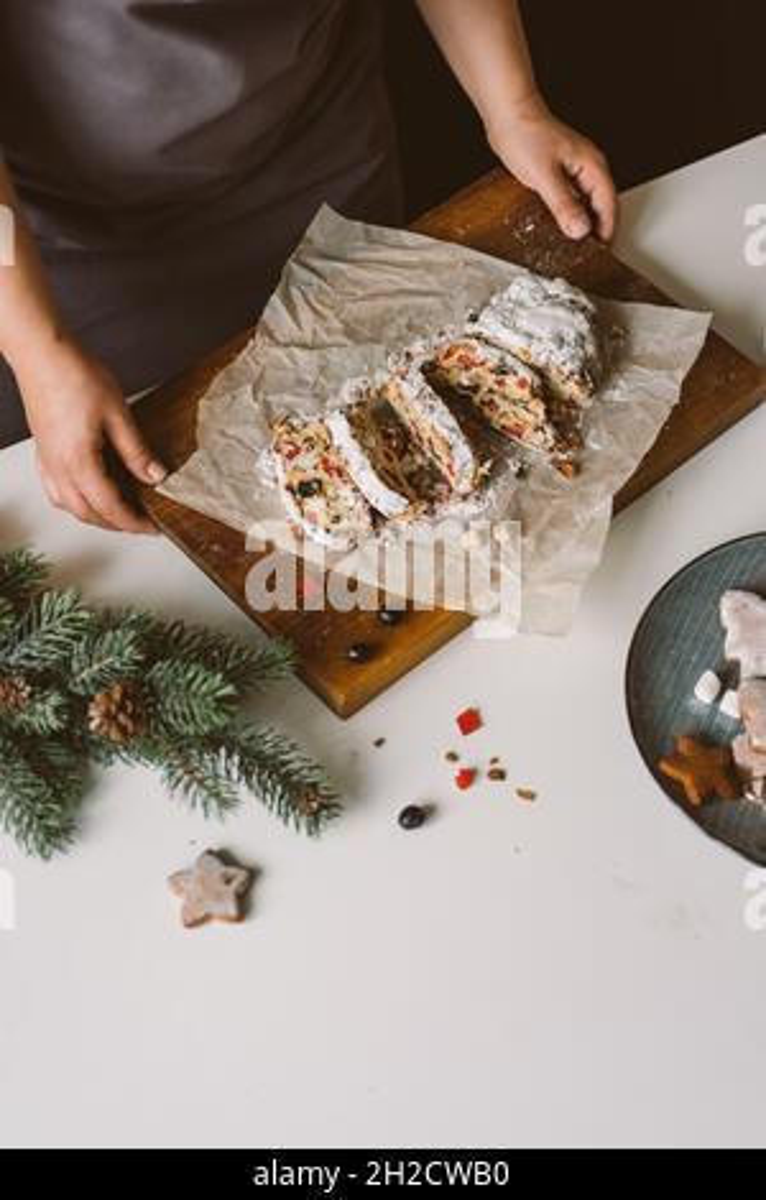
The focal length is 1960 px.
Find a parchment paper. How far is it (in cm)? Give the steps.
Location: (386, 315)
Edges: (243, 351), (652, 442)
Span in pixels = √((652 − 243)² + (442 − 351)²) = 419 px
Actual span ≈ 36.0 cm
Depth = focal length × actual span / span in pixels = 1960 × 36.0 / 419 = 168.4 cm
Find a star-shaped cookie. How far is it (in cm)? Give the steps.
Location: (210, 892)
Edges: (182, 900), (251, 879)
Span in pixels = √((251 − 182)² + (900 − 879)²) = 72 px
Actual span ≈ 5.3 cm
Depth = focal length × actual span / span in pixels = 1960 × 5.3 / 72 = 144.3 cm
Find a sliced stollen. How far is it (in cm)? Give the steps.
Location: (499, 391)
Edges: (437, 345), (570, 450)
Span in pixels = √((570 − 437)² + (450 − 345)²) = 169 px
Actual span ≈ 13.9 cm
Depth = focal length × actual span / span in pixels = 1960 × 13.9 / 169 = 161.2 cm
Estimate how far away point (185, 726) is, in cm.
144.8
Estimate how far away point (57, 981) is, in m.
1.418
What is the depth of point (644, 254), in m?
1.793
